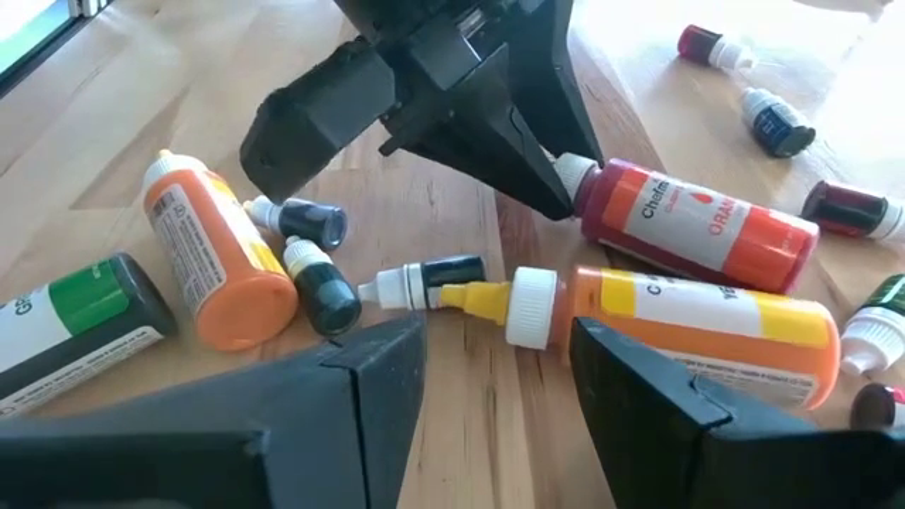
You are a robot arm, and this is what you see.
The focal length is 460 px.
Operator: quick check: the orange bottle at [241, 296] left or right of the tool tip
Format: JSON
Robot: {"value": "left"}
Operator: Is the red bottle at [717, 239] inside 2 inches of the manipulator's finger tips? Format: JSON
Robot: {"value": false}
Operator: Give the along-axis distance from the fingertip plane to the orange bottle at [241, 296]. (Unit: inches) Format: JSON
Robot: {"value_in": 1.7}
